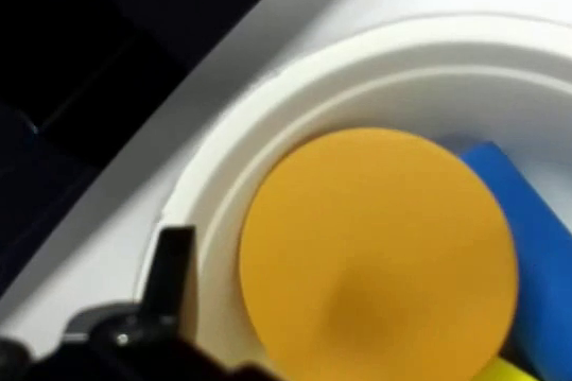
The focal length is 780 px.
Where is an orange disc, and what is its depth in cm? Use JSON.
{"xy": [377, 257], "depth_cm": 19.6}
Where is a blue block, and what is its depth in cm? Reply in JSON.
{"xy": [566, 329], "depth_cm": 19.6}
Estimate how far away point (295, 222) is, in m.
0.203
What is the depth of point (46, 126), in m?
0.438
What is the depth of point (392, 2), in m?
0.270
